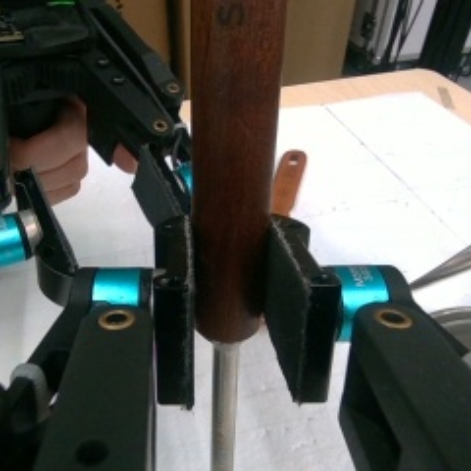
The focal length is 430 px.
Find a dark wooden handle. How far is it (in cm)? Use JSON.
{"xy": [238, 26], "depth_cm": 7.6}
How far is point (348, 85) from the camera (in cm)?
59.8
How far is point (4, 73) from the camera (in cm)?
16.1
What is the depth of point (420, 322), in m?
0.065
